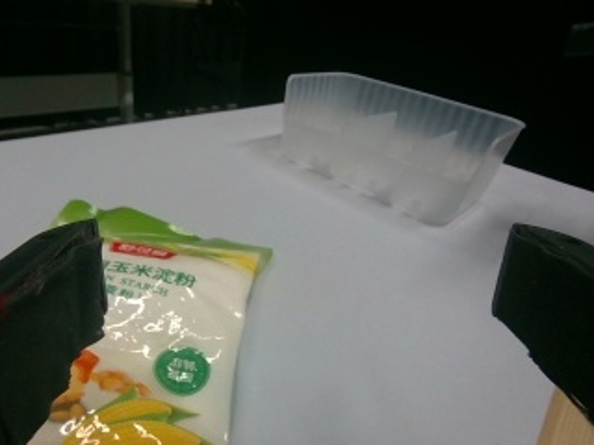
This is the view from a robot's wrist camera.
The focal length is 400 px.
| pouch position in the image | (166, 334) |
| closer to viewer the surface at (379, 227) vs the surface at (179, 43) | the surface at (379, 227) |
